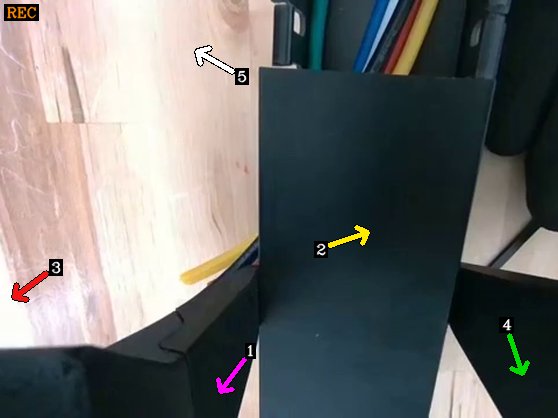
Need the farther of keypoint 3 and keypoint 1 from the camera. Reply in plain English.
Comparing how far keypoint 3 and keypoint 1 are from the camera, the farther is keypoint 3.
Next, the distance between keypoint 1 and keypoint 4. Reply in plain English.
The straight-line distance between keypoint 1 and keypoint 4 is 59 mm.
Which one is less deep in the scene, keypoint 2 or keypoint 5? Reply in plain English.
Between keypoint 2 and keypoint 5, the one that comes first in depth is keypoint 2.
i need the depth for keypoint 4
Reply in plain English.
Measured from the camera, keypoint 4 is 70 mm away.
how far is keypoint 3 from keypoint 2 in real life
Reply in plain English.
Taking depth into account, keypoint 2 and keypoint 3 are 185 mm apart.
